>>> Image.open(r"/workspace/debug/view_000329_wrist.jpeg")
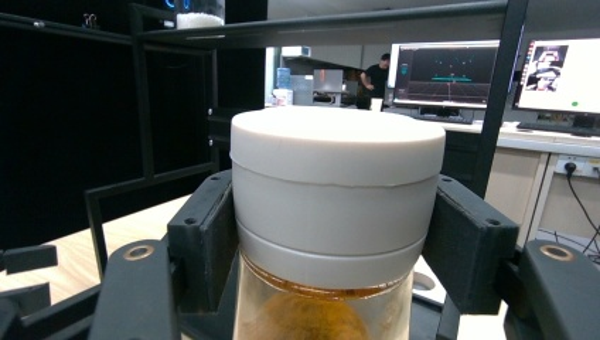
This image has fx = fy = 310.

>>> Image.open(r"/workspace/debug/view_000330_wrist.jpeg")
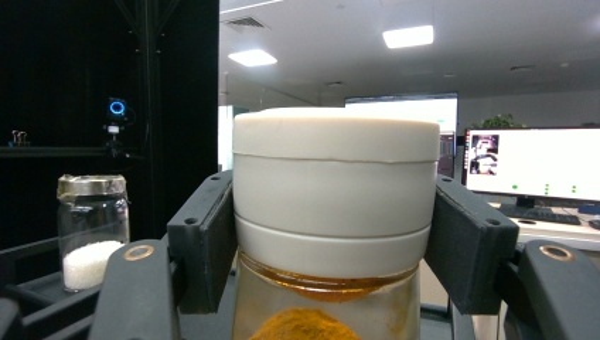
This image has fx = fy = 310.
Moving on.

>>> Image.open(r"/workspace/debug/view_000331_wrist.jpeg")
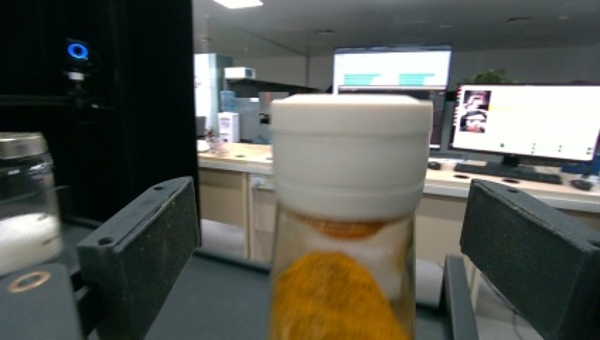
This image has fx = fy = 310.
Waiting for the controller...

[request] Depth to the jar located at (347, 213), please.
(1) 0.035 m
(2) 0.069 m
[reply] (2) 0.069 m
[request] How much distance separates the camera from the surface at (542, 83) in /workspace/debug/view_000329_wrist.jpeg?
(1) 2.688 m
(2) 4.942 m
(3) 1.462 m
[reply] (3) 1.462 m
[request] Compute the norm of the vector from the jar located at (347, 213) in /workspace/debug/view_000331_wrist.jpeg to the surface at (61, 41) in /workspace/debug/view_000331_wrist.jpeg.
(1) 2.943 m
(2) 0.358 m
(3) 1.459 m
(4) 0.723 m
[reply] (3) 1.459 m
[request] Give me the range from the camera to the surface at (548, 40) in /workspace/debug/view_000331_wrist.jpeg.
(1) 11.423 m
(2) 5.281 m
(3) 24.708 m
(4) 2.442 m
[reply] (2) 5.281 m
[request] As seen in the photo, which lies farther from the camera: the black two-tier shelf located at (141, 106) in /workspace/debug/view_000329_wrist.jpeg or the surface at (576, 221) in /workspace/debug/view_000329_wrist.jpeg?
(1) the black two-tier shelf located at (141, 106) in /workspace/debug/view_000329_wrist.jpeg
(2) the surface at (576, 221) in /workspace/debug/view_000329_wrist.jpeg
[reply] (2) the surface at (576, 221) in /workspace/debug/view_000329_wrist.jpeg
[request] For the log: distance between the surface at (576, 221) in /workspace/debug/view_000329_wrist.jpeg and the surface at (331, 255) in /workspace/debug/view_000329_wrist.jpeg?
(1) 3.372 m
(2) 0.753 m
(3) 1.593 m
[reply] (3) 1.593 m
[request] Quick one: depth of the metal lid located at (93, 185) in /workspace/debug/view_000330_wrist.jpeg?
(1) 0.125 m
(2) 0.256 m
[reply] (2) 0.256 m
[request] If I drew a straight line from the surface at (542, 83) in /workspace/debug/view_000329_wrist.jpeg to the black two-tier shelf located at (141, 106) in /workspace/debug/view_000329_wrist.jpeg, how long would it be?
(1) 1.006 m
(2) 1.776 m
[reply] (2) 1.776 m
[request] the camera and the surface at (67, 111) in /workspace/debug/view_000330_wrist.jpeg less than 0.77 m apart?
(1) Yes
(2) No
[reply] (2) No
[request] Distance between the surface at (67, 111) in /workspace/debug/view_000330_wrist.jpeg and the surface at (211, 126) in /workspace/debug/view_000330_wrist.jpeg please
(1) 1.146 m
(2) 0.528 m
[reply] (2) 0.528 m
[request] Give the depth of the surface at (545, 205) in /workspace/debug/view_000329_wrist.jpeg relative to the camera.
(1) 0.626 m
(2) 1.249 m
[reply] (2) 1.249 m
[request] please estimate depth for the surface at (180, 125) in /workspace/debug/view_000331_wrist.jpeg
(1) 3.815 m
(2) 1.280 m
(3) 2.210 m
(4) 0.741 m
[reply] (2) 1.280 m
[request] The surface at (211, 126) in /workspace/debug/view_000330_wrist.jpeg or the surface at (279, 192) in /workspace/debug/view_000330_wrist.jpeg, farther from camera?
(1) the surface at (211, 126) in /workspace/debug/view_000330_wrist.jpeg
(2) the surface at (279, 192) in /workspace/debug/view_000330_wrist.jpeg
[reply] (1) the surface at (211, 126) in /workspace/debug/view_000330_wrist.jpeg
